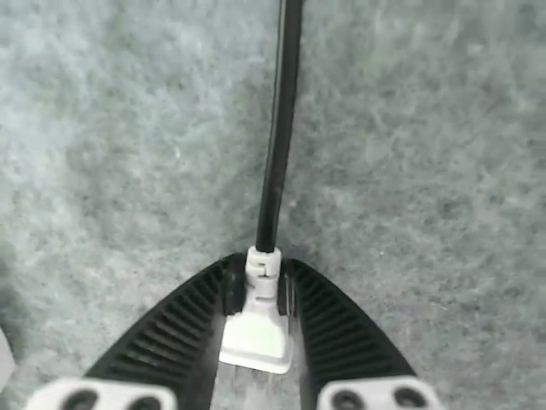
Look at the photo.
Please verify whether the lens is less than 30cm from the surface at column 533, row 132.
=> yes
Estimate depth: the gripped plug at pixel column 254, row 328.
=> 13cm.
How far is the surface at column 37, row 139 from me, looking through this camera?
=> Depth: 12cm.
Of the surface at column 272, row 161 and the surface at column 405, row 330, which is a longer way from the camera?
=> The farther one is the surface at column 405, row 330.
How far away from the viewer does the surface at column 86, row 219 sit?
=> The camera is 13cm from the surface at column 86, row 219.
